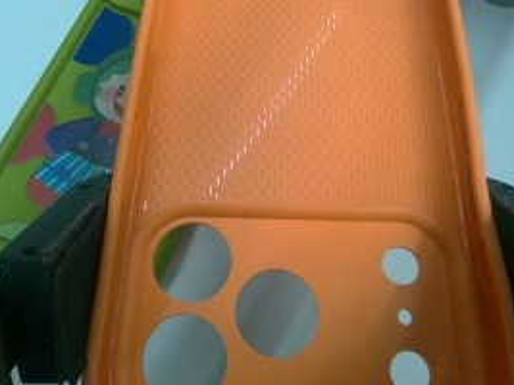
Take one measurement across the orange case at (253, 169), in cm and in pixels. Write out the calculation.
True size ≈ 7.0 cm
Endpoints: (118, 169), (482, 169)
Size in pixels = 482 - 118 = 364 px
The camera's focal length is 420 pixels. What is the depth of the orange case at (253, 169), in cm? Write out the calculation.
Depth = focal length × true size / size in pixels = 420 × 7.0 / 364 = 8.1 cm
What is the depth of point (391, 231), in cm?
8.2
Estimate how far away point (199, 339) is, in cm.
14.9
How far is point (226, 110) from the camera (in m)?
0.092
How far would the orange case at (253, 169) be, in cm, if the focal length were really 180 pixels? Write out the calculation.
Depth = focal length × true size / size in pixels = 180 × 7.0 / 364 = 3.5 cm
